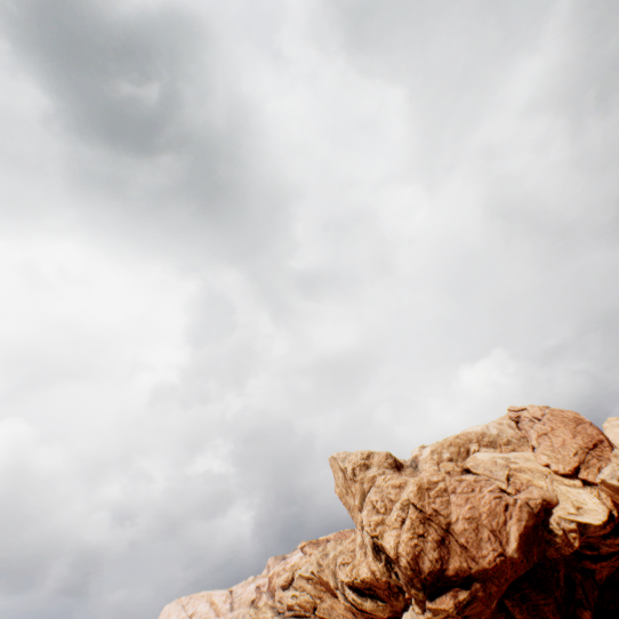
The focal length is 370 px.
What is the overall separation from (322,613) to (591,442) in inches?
2434

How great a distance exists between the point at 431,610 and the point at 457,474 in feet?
62.1

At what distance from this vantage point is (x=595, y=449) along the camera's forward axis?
53.8 m

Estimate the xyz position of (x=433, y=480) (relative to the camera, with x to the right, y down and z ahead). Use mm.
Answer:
(17867, 24626, 51383)

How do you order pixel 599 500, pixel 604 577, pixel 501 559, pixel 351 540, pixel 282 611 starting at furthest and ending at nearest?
pixel 282 611 → pixel 351 540 → pixel 604 577 → pixel 599 500 → pixel 501 559

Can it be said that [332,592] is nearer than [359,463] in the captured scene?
No

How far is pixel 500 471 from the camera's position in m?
54.7

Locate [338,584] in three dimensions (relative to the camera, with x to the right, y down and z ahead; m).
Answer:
(5.75, 52.30, 69.08)

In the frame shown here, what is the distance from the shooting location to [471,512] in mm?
46913

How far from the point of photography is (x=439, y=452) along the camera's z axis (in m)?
63.2

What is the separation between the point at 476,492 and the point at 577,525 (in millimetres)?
13352

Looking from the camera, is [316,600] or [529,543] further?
[316,600]

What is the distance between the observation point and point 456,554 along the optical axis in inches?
1795

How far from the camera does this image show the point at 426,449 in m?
64.7

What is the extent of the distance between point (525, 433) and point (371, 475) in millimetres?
29044

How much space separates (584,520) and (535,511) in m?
6.95

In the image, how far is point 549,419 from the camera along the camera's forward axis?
59690mm

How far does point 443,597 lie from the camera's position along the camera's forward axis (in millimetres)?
44945

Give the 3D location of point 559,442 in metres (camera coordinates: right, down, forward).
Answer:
(39.71, 21.35, 55.93)

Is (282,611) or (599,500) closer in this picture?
(599,500)

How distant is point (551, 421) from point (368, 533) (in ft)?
116

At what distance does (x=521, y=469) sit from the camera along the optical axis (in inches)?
2140

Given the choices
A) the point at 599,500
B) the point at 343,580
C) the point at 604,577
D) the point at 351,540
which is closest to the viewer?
the point at 599,500
